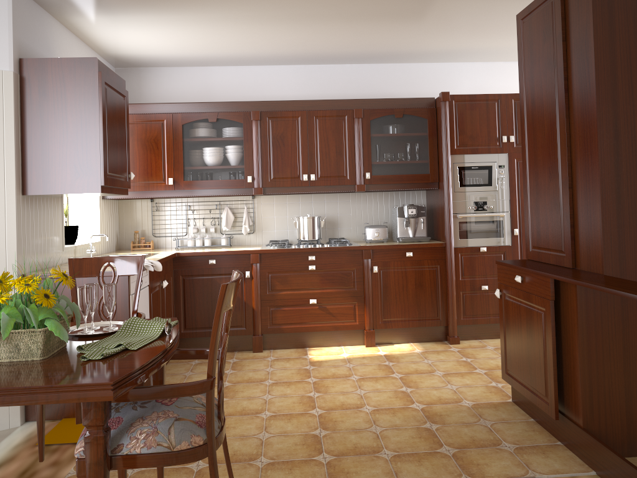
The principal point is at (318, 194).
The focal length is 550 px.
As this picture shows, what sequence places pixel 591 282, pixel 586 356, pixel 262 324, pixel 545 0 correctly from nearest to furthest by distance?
1. pixel 591 282
2. pixel 586 356
3. pixel 545 0
4. pixel 262 324

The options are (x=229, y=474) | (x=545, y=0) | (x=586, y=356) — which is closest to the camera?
(x=229, y=474)

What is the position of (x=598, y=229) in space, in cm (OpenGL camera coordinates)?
(124, -16, -244)

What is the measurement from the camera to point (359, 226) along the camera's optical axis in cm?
504

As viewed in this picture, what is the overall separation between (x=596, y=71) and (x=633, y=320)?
1106 mm

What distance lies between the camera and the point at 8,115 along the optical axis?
119 inches

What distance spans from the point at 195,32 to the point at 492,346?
3.29m

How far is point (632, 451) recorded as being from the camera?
94.3 inches

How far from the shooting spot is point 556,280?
8.46 ft

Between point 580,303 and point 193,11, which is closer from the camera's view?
point 580,303

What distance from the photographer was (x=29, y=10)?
328cm

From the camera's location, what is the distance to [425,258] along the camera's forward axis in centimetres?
449

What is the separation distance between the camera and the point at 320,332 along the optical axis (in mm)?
4446

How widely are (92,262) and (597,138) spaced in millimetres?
2337

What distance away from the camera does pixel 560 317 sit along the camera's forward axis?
2547mm

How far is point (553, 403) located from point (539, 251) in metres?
0.80

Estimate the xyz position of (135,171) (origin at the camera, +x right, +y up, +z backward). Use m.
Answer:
(-1.49, 0.19, -4.48)

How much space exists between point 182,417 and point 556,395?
179 cm

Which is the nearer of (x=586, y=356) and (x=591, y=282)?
(x=591, y=282)

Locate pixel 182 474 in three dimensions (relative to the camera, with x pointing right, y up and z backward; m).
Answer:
(-0.59, -1.21, -2.37)

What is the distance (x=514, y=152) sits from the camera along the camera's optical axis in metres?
4.56

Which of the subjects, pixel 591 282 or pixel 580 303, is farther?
pixel 580 303

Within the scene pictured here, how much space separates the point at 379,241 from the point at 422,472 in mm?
2510
